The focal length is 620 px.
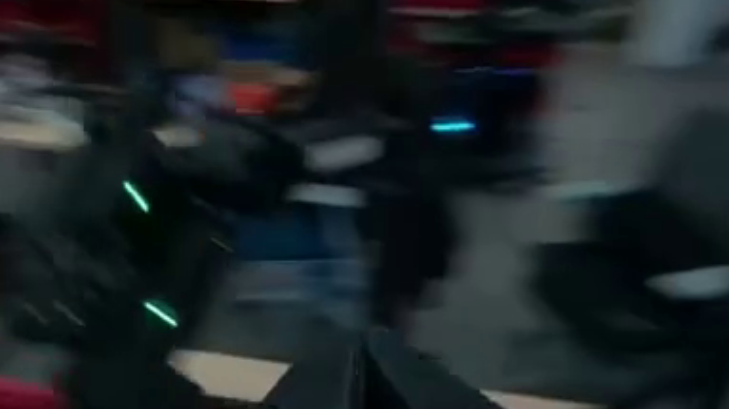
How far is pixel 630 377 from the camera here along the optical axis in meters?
1.96

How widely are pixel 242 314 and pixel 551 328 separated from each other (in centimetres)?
133.5

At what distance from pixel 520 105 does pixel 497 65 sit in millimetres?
292

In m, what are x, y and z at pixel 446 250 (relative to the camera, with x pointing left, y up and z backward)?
(-0.269, -0.159, -2.122)

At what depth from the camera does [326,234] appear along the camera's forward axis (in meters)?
2.08

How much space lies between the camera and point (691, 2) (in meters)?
4.83

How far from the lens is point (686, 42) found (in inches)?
194.14

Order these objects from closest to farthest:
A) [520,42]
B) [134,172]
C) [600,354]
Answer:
[134,172] < [600,354] < [520,42]

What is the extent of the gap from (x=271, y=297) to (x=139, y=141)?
2135mm

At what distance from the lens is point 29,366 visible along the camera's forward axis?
2.09m

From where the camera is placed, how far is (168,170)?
0.36m

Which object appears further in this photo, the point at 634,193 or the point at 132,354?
the point at 634,193

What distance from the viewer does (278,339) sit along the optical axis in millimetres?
2295

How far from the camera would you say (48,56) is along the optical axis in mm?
2670

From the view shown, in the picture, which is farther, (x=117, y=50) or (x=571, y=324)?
(x=117, y=50)

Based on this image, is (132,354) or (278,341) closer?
(132,354)

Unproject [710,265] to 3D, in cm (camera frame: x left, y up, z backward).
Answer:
(-99.6, -18.2, -187.9)

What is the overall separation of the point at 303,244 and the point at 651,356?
1120 millimetres

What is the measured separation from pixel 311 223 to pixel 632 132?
10.557 ft

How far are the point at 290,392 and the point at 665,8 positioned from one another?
5.45m

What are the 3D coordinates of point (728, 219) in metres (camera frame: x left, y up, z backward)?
(-1.052, -0.050, -1.905)

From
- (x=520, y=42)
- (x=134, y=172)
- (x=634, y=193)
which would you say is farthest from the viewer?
(x=520, y=42)

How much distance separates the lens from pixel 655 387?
2.358 feet
